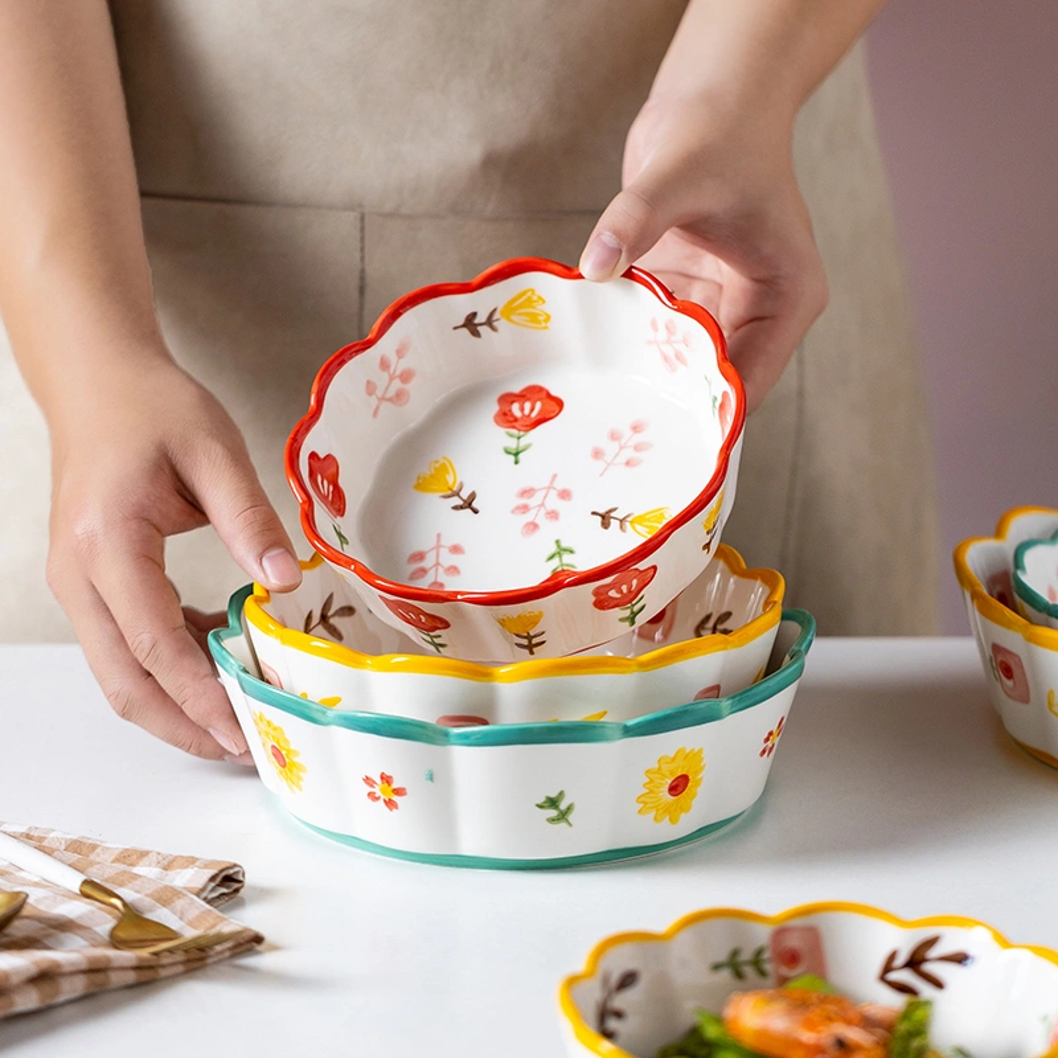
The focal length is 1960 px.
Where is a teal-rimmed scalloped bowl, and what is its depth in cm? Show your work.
Location: (516, 767)
Edges: (257, 767), (770, 767)
Size in pixels = 770 − 257 = 513 px
Real size ≈ 17.0 cm
Depth = focal length × real size / size in pixels = 1960 × 17.0 / 513 = 65.0 cm
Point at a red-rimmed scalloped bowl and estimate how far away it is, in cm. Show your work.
Location: (521, 460)
Edges: (303, 520), (743, 397)
Size in pixels = √((743 − 303)² + (520 − 397)²) = 457 px
Real size ≈ 16.9 cm
Depth = focal length × real size / size in pixels = 1960 × 16.9 / 457 = 72.5 cm
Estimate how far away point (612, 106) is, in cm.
95.1
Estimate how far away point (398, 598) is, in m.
0.645
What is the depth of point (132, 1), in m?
0.921
